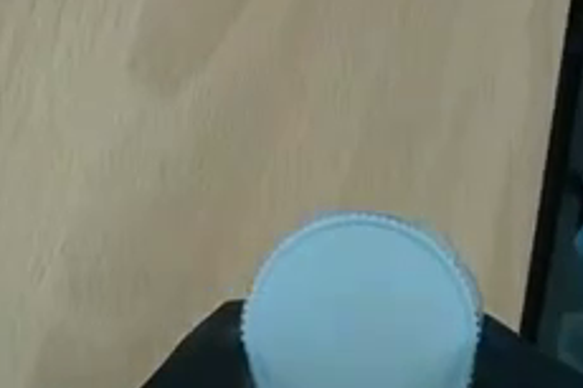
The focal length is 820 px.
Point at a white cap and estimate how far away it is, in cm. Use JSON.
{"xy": [361, 323], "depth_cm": 9.2}
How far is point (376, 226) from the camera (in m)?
0.095
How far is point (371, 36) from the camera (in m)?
0.208
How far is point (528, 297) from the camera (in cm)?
21.4
